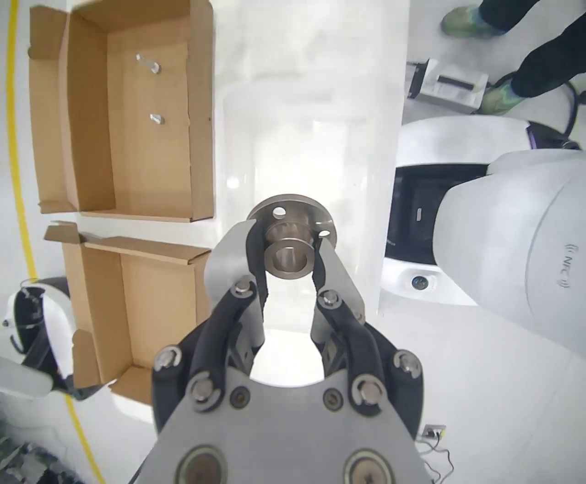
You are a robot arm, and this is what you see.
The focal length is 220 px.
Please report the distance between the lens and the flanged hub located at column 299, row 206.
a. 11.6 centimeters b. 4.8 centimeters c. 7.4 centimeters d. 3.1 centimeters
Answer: a.
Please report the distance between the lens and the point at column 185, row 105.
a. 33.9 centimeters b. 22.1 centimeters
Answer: a.
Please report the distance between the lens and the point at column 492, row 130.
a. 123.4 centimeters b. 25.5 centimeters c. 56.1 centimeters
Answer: c.
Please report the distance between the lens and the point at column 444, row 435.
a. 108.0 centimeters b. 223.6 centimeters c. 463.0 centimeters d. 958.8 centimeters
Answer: a.
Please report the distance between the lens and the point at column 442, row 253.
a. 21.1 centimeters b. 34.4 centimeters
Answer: b.
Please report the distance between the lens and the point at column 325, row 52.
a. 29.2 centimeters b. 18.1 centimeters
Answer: a.
